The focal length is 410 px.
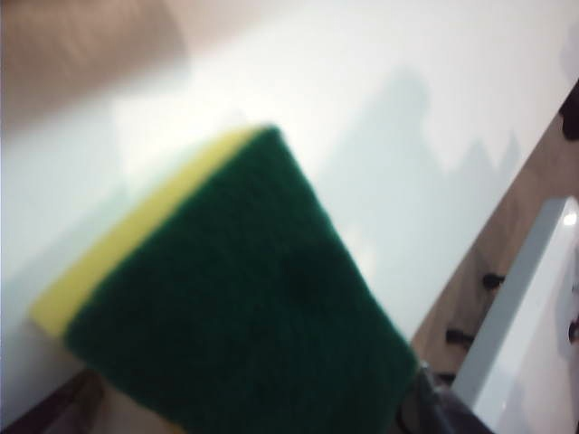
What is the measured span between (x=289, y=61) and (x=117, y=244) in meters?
0.087

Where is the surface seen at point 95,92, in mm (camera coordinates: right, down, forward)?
(-51, -32, 105)

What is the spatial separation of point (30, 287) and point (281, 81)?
0.325 feet

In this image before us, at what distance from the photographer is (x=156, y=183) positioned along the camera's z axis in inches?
4.56

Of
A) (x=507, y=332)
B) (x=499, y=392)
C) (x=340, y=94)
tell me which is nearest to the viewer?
(x=340, y=94)

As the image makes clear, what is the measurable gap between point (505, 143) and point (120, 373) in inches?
10.27

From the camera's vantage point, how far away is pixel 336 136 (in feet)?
0.539

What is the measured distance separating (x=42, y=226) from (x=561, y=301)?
38.5cm

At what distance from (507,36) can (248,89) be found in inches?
8.64

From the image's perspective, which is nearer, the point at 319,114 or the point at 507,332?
the point at 319,114

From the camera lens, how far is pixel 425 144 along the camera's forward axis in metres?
0.208

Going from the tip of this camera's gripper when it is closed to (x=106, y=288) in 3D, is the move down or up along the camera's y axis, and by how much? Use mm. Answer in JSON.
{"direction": "up", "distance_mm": 21}

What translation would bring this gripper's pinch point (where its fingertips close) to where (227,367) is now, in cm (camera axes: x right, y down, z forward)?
(-1.0, 0.4, 2.1)

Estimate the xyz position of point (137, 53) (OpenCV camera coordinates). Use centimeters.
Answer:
(-4.3, -4.5, 11.2)

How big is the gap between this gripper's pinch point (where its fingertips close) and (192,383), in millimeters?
25

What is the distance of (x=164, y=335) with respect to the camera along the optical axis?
107 millimetres

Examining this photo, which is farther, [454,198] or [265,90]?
[454,198]

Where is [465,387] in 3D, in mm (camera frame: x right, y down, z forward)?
(114, 115, 281)

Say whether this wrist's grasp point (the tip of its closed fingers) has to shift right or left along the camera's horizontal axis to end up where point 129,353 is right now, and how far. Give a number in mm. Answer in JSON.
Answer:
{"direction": "left", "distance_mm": 33}

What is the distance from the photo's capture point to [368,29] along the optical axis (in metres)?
0.177

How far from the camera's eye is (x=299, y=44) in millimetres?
151

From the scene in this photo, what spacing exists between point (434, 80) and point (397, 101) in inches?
1.42

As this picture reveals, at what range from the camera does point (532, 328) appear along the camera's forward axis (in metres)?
0.311

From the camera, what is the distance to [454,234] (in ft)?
0.748

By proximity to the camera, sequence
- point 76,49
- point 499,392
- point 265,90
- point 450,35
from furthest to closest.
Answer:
point 499,392 → point 450,35 → point 265,90 → point 76,49

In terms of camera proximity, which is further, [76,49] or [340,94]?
[340,94]

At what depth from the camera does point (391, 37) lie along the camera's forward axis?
0.614ft
